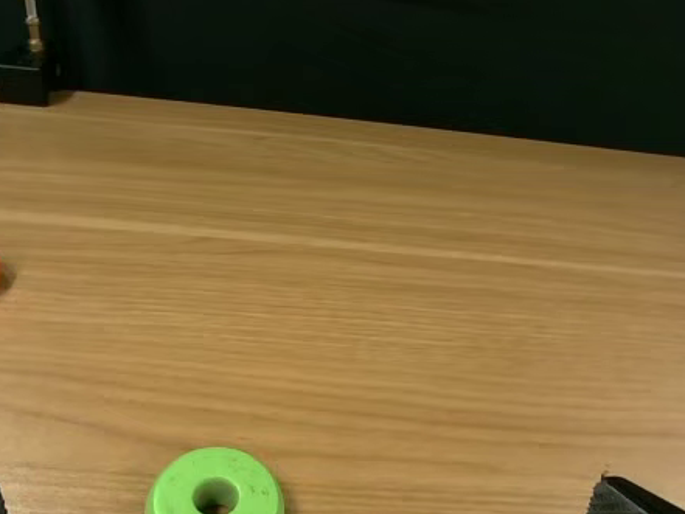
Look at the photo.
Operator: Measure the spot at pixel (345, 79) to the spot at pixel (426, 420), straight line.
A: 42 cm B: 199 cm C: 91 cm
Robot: A
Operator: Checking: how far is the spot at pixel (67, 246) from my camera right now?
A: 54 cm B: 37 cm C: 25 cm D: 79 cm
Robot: B
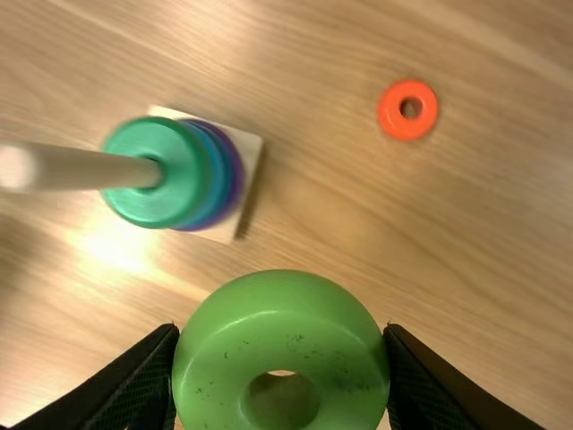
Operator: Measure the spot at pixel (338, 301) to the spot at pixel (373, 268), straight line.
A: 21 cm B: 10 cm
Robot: A
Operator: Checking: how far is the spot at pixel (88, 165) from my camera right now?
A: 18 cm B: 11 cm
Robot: B
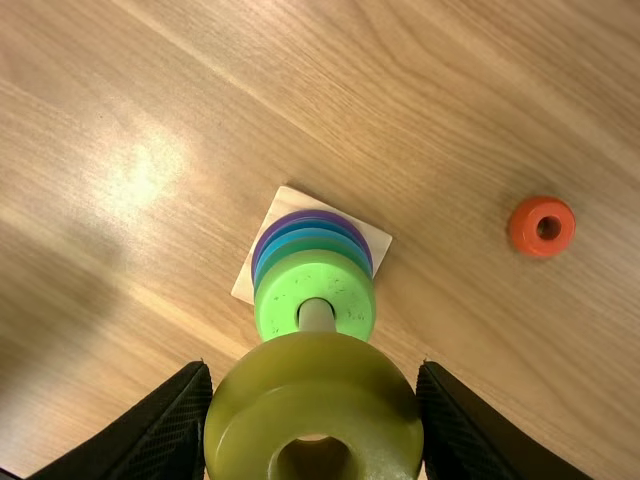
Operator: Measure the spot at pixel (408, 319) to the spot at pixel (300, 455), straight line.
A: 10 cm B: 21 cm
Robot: B
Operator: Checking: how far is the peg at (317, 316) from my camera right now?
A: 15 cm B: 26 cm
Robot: A
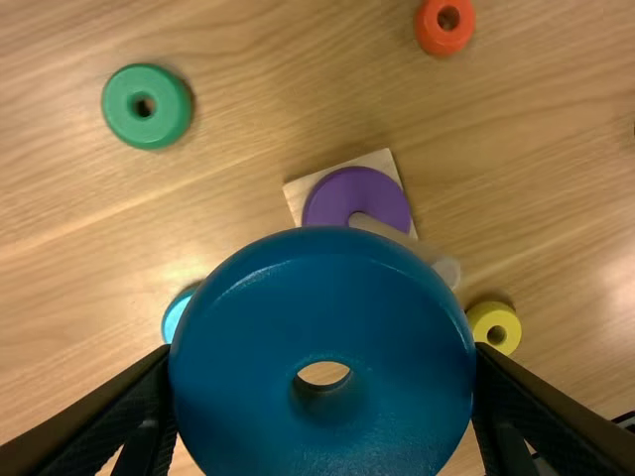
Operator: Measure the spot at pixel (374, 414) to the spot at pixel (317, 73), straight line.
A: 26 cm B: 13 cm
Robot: A
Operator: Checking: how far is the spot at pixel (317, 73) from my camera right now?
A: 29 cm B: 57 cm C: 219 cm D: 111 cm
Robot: A
